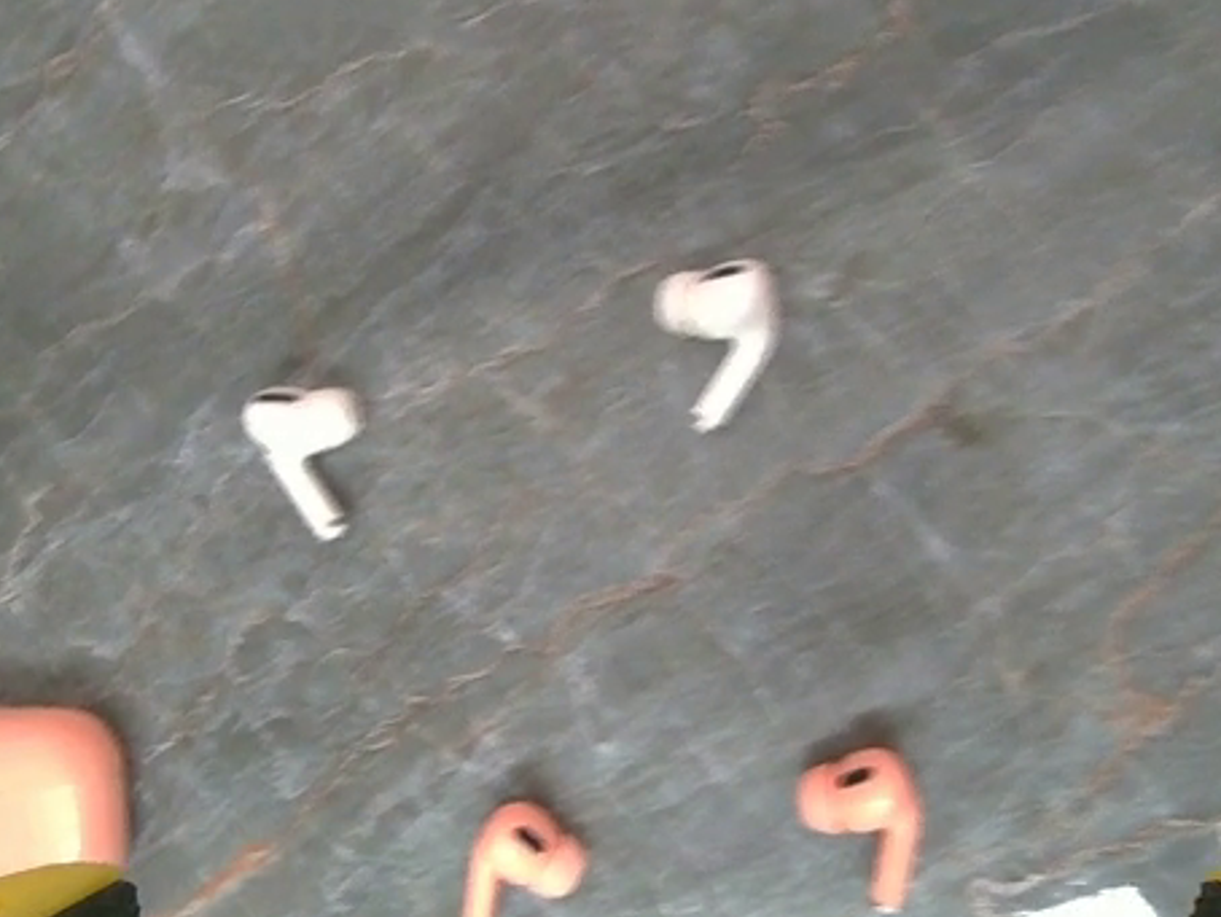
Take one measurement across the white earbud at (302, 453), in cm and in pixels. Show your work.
True size ≈ 2.7 cm
Endpoints: (302, 391), (302, 517)
Size in the image = 517 − 391 = 126 px
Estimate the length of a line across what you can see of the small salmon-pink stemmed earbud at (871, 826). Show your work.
True size ≈ 3.0 cm
Endpoints: (837, 759), (905, 894)
Size in the image = √((905 − 837)² + (894 − 759)²) = 151 px
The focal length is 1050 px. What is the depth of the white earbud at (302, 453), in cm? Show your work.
Distance = focal length × true size ÷ size in the image = 1050 × 2.7 ÷ 126 = 22.5 cm
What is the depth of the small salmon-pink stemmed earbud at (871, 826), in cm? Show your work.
Distance = focal length × true size ÷ size in the image = 1050 × 3.0 ÷ 151 = 20.9 cm
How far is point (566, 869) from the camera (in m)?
0.214
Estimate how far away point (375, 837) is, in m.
0.230
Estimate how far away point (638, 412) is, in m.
0.215
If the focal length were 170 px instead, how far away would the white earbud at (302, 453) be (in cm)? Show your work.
Distance = focal length × true size ÷ size in the image = 170 × 2.7 ÷ 126 = 3.6 cm
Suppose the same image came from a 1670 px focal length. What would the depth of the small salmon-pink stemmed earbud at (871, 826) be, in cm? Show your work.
Distance = focal length × true size ÷ size in the image = 1670 × 3.0 ÷ 151 = 33.2 cm
